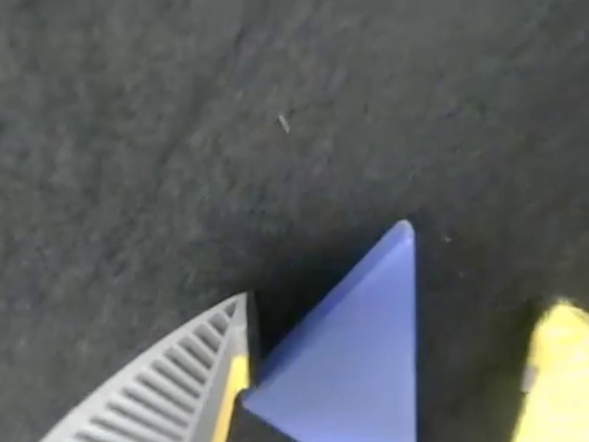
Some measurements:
Estimate depth: the surface at (9, 207). Tell me briefly.
Roughly 0.108 m from the viewpoint.
Is the surface at (12, 329) more than 0.2 m from where the picture was taken?
No.
Say whether the surface at (238, 230) is located less than 0.25 m from the camera that shot this.
Yes.
